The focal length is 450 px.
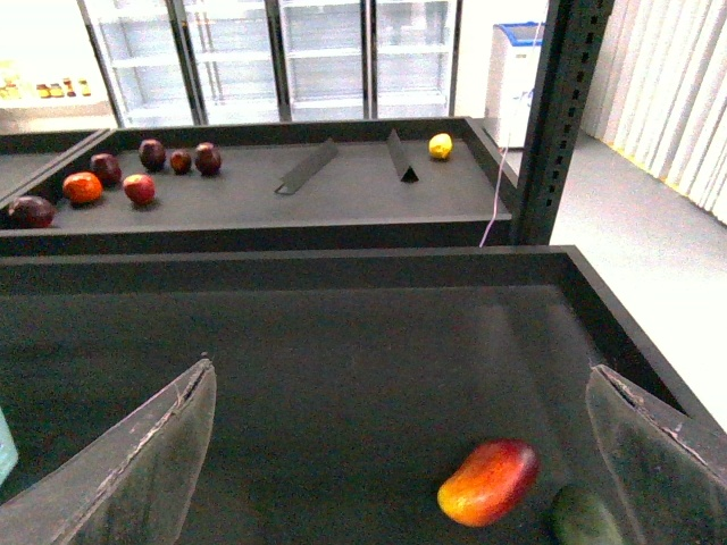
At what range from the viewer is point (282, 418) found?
0.58 m

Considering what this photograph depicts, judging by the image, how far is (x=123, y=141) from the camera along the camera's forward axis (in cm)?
144.7

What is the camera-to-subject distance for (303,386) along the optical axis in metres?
0.63

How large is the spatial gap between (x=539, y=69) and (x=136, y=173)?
3.649 ft

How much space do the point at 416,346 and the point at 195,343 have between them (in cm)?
34.3

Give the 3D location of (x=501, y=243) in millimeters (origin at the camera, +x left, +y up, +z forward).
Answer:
(-269, 68, 884)

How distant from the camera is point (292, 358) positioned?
0.67 metres

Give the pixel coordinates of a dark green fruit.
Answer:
(585, 517)

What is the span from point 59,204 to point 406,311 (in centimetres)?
95.4

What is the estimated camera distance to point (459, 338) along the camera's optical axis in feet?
2.32

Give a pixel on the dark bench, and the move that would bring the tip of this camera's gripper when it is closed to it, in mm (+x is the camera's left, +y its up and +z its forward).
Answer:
(342, 363), offset (39, -103, 563)

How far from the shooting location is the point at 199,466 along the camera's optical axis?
3.54 inches

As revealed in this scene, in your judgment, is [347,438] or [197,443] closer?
[197,443]

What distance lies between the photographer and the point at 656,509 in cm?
8.0

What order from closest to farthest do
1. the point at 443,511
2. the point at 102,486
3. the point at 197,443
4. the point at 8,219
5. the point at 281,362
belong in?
the point at 102,486
the point at 197,443
the point at 443,511
the point at 281,362
the point at 8,219

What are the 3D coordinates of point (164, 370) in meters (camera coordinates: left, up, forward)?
(0.292, -0.135, 0.657)

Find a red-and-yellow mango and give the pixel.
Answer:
(489, 483)

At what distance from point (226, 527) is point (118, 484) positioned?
0.47 meters

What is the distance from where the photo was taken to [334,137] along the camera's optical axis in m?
1.47

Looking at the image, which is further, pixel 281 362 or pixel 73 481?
pixel 281 362
